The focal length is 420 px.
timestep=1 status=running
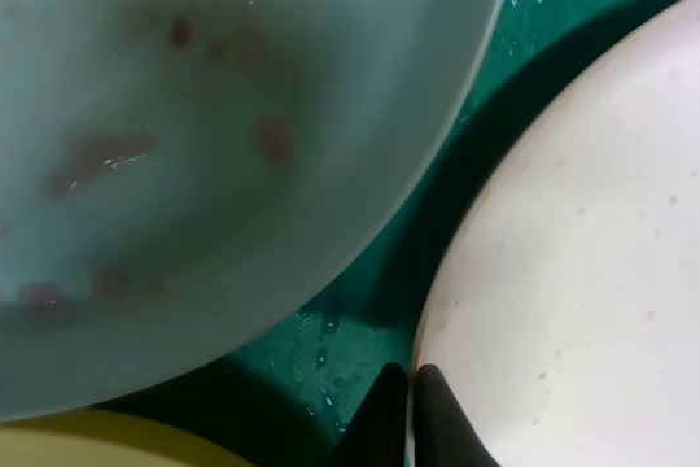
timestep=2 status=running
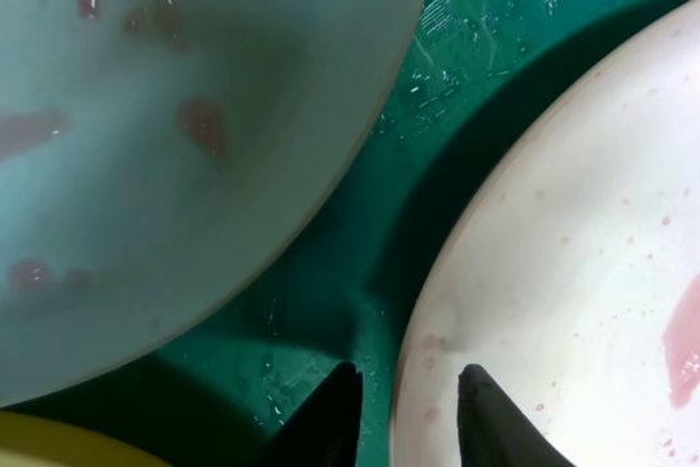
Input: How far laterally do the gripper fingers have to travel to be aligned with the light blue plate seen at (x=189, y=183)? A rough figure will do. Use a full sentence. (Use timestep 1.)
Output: For the fingers to line up with the light blue plate seen at (x=189, y=183), the hand should shift 4 cm to the left.
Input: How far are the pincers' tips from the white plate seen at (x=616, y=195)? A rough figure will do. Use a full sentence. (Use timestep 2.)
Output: The gap between the jaw tips and the white plate seen at (x=616, y=195) is about 7 cm.
